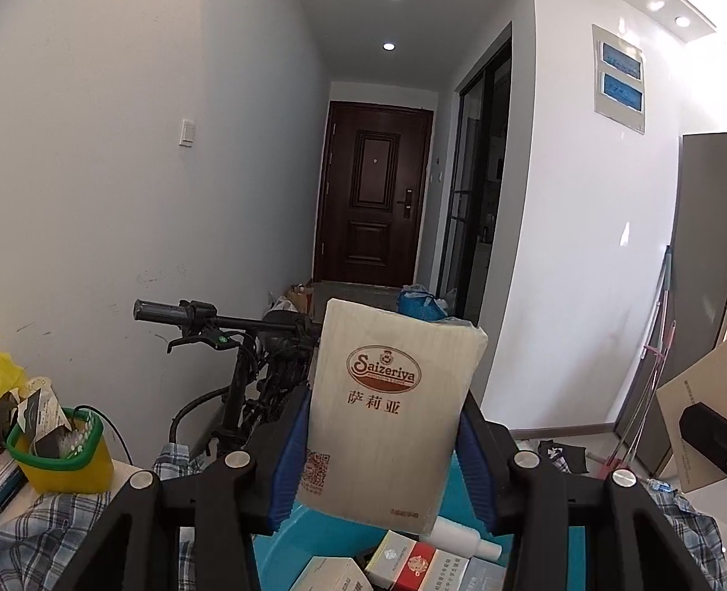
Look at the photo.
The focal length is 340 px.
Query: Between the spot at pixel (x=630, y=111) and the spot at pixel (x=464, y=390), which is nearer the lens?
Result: the spot at pixel (x=464, y=390)
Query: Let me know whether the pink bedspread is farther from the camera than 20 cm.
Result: This photo doesn't show any pink bedspread.
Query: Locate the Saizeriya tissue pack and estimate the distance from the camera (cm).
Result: (x=391, y=408), 10.2 cm
